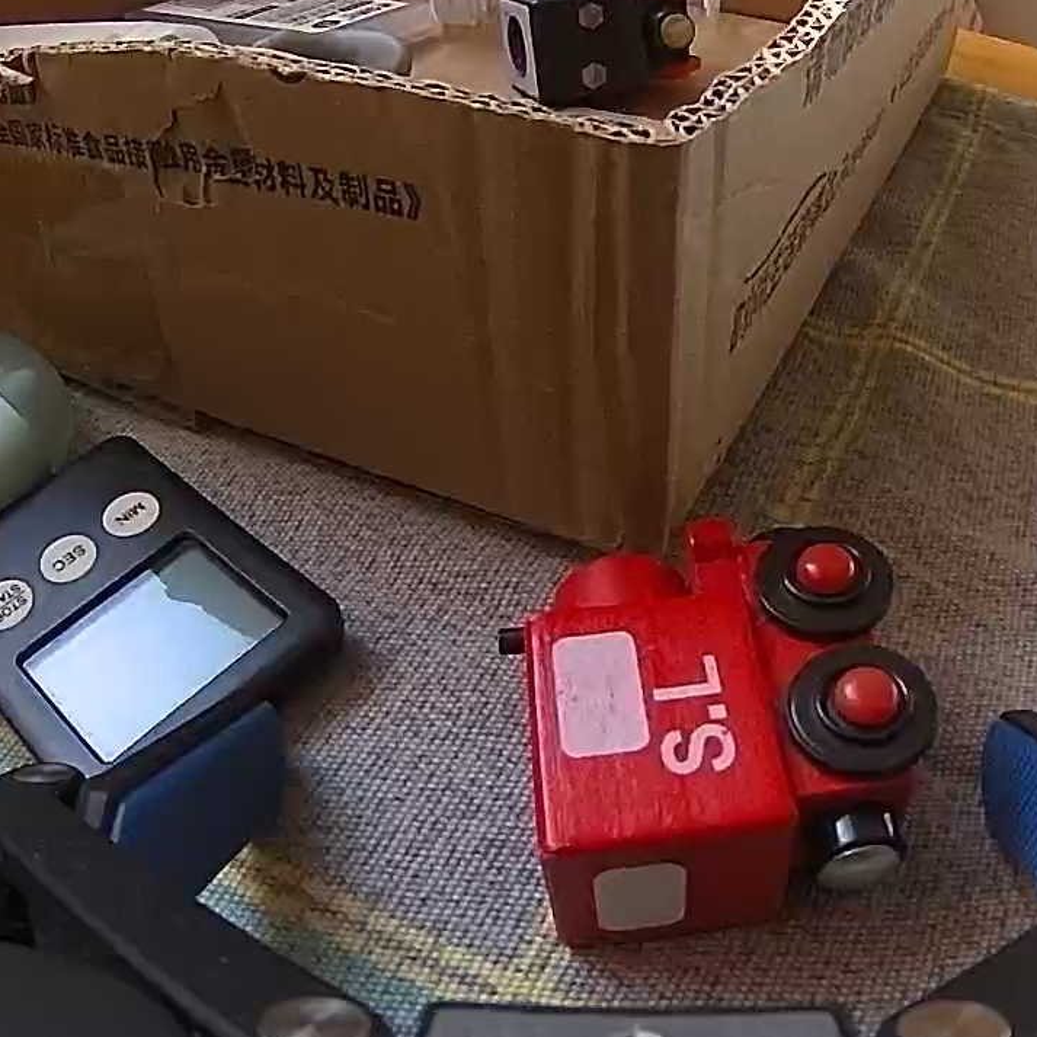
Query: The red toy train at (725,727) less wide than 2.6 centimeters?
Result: no
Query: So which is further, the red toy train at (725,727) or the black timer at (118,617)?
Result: black timer
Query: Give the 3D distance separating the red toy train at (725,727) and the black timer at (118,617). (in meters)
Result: 0.098
